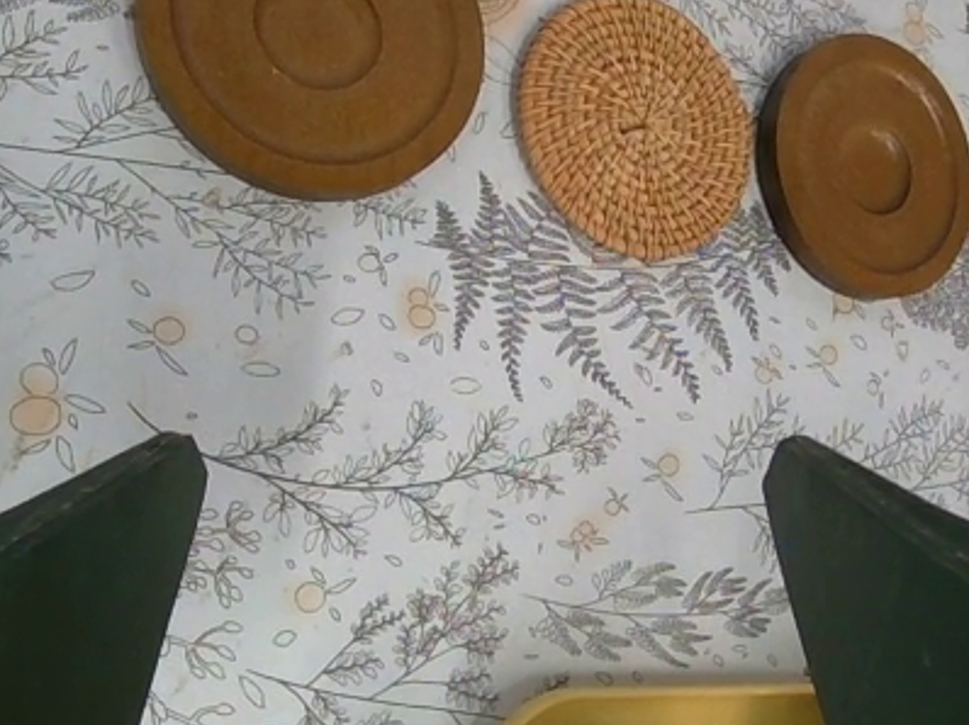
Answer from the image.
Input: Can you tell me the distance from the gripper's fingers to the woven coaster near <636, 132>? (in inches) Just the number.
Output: 8.6
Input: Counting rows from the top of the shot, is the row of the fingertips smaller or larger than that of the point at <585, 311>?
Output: larger
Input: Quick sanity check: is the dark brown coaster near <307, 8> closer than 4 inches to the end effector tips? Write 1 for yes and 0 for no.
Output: 0
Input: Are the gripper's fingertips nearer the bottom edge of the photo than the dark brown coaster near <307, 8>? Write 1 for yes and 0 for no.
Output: 1
